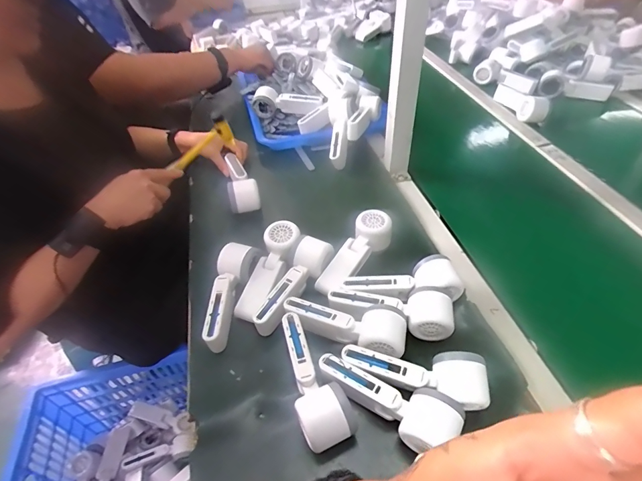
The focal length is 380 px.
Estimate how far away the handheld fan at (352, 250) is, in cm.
60.5
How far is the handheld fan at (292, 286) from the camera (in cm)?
55.3
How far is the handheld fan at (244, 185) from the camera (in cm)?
73.7
